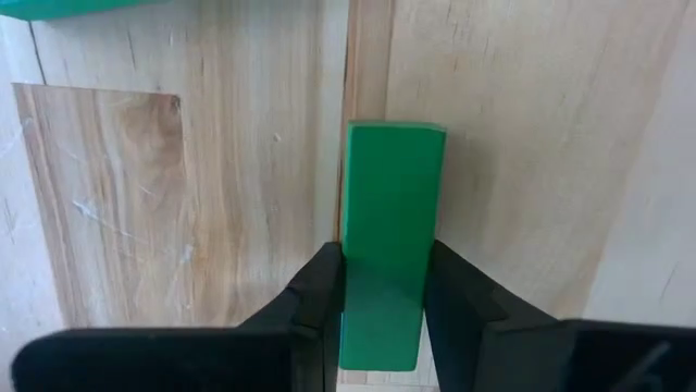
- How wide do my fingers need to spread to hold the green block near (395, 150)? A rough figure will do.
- approximately 2 centimeters
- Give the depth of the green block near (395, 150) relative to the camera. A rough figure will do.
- approximately 9 centimeters
